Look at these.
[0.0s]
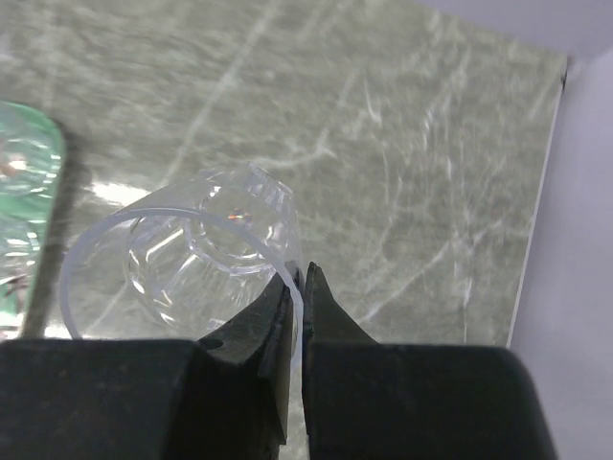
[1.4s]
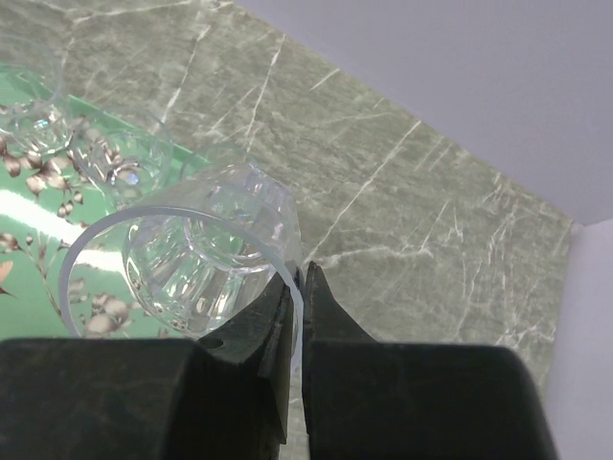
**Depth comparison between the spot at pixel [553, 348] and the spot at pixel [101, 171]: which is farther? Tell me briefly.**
The spot at pixel [553, 348] is further away.

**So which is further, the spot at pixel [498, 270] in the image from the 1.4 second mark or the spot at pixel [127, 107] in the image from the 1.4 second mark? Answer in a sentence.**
The spot at pixel [498, 270] in the image from the 1.4 second mark is deeper.

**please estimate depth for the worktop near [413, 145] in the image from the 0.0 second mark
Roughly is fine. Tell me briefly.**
410 millimetres or so.

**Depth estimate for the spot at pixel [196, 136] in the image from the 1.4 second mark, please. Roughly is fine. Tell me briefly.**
Roughly 463 millimetres from the viewpoint.

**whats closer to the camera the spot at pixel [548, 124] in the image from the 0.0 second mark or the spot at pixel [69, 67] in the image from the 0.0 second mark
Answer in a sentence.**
The spot at pixel [69, 67] in the image from the 0.0 second mark sits closer.

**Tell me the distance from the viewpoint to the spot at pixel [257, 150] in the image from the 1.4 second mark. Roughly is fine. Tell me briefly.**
The depth is 486 millimetres.

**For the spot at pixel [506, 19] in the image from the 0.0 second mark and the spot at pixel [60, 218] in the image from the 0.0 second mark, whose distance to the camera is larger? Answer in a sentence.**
That's the spot at pixel [506, 19] in the image from the 0.0 second mark.

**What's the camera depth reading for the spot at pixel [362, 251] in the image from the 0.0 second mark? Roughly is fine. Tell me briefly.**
Around 395 millimetres.

